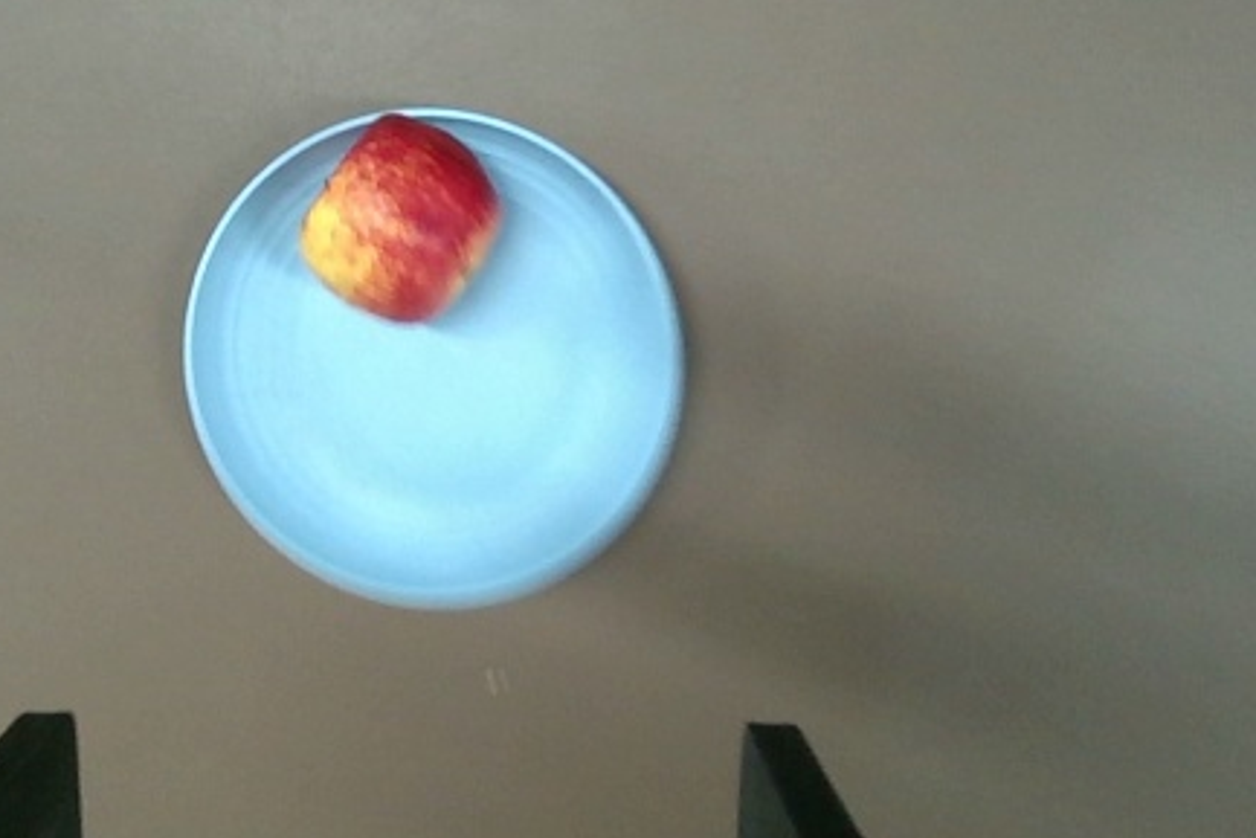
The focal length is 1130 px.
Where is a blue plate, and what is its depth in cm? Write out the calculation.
Pixel: (451, 459)
Opposite edges: (261, 531), (606, 186)
Apparent size = √((606 - 261)² + (531 - 186)²) = 488 px
Real size ≈ 20.1 cm
Distance from the camera = focal length · real size / apparent size = 1130 · 20.1 / 488 = 46.5 cm
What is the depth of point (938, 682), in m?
0.471
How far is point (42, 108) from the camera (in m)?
0.477
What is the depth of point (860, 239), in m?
0.446
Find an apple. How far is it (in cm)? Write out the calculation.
Pixel: (398, 227)
Opposite edges: (350, 303), (459, 139)
Apparent size = √((459 - 350)² + (303 - 139)²) = 197 px
Real size ≈ 7.2 cm
Distance from the camera = focal length · real size / apparent size = 1130 · 7.2 / 197 = 41.3 cm
